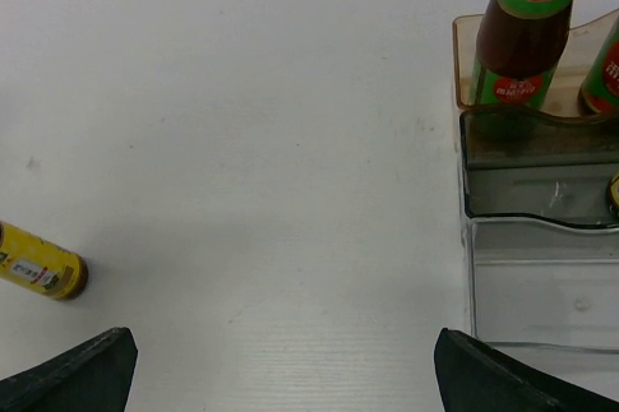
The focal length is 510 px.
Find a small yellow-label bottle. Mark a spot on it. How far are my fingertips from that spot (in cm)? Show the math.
Where the fingertips would meet: at (281, 337), depth ≈ 14.9 cm
Small yellow-label bottle: at (14, 255), depth ≈ 35.5 cm
Forward = object depth - fingertip depth = 35.5 - 14.9 = 20.6 cm
Right of the fingertips ≈ -19.0 cm
Down from the fingertips ≈ -2.9 cm
Straight-line distance = sqrt(forward^2 + right^2 + down^2) = sqrt(20.6^2 + (-19.0)^2 + (-2.9)^2) = 28.2 cm
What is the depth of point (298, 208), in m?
0.412
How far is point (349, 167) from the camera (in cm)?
41.3
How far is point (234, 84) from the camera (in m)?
0.468
